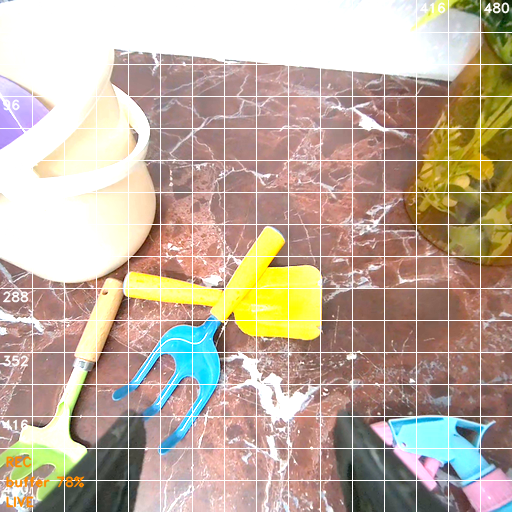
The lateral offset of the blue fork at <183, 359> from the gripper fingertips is 0.054 meters left.
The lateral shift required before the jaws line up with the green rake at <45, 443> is 0.180 meters left.
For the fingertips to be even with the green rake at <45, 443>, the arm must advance 0.104 meters.
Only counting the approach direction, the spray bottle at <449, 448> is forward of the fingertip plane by 0.073 meters.
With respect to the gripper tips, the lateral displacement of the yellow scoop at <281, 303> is 0.040 meters right.
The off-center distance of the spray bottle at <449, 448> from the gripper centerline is 0.159 meters right.
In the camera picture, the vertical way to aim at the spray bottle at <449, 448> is down.
